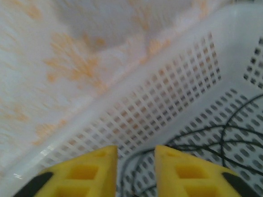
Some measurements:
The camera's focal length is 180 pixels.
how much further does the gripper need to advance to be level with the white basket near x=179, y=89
Roughly 0.140 m

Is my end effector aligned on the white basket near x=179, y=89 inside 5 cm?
Nope

